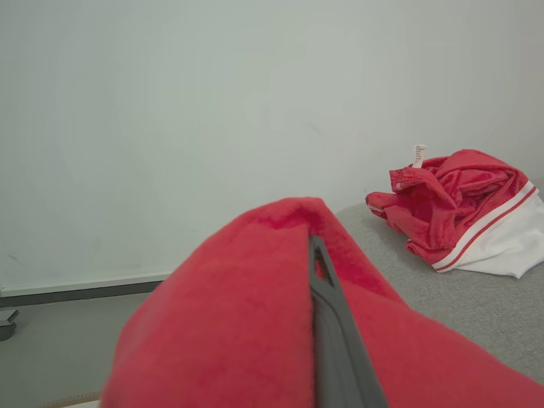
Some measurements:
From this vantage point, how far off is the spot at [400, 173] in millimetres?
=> roughly 308 mm
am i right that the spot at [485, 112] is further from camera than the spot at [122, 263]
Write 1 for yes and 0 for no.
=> 0
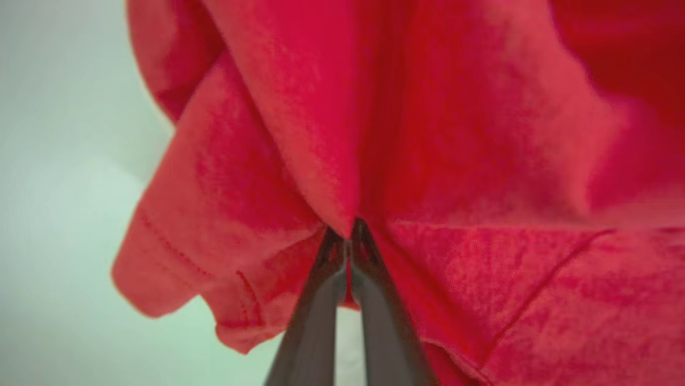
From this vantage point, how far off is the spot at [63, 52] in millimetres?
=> roughly 87 mm
